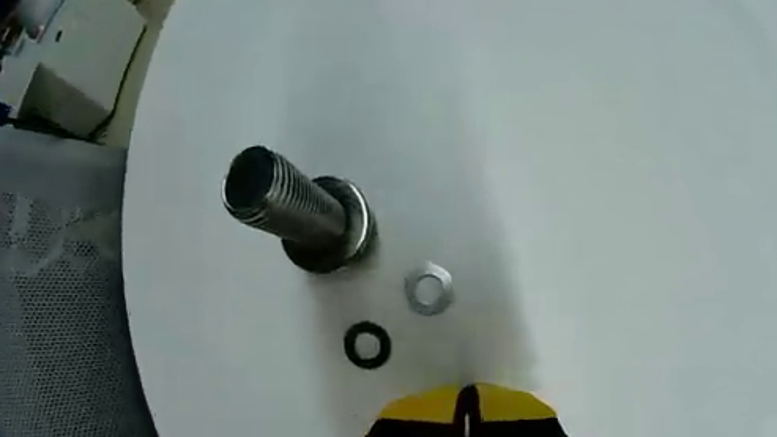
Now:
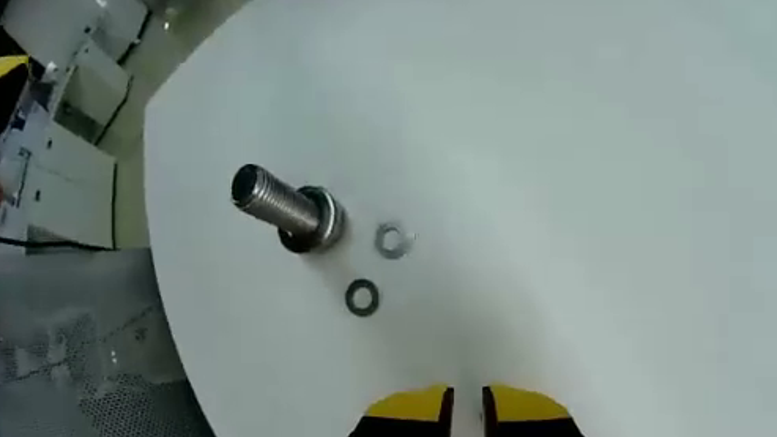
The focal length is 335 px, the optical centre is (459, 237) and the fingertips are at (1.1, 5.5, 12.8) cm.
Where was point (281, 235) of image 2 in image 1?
[285, 244]
